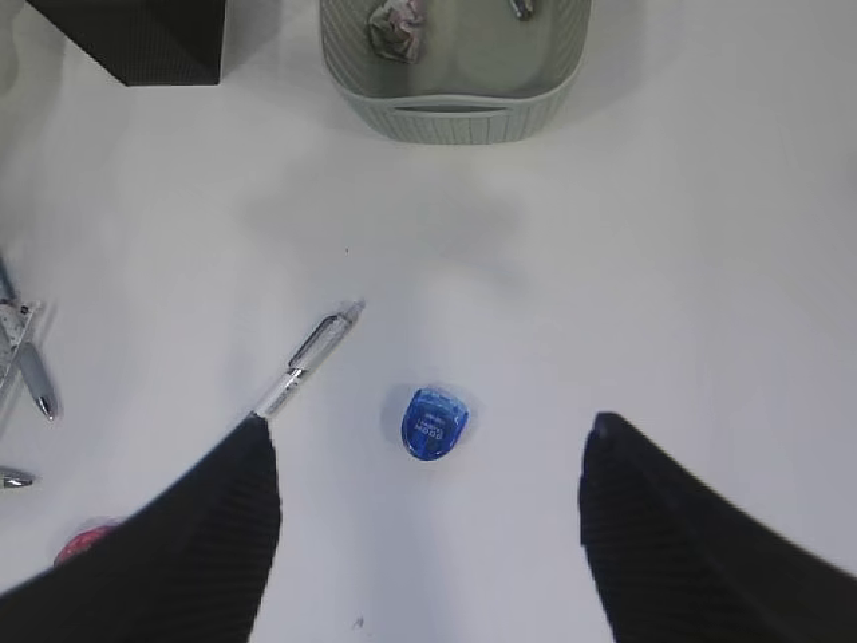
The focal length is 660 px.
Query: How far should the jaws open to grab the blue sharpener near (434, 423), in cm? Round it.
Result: 4 cm
